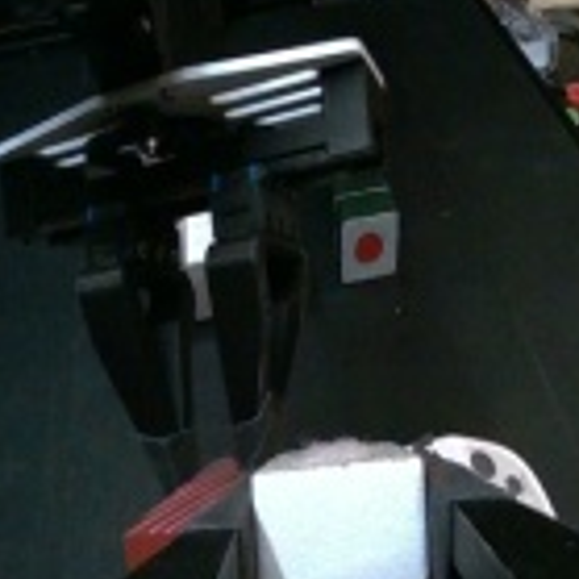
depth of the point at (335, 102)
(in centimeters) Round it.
~21 centimeters.

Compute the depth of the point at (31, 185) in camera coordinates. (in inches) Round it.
~9 inches.

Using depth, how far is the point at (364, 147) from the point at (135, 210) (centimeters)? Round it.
~8 centimeters.

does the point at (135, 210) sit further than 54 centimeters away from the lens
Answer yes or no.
No.

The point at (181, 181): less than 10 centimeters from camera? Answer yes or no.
No.

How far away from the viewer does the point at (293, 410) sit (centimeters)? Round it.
~37 centimeters.

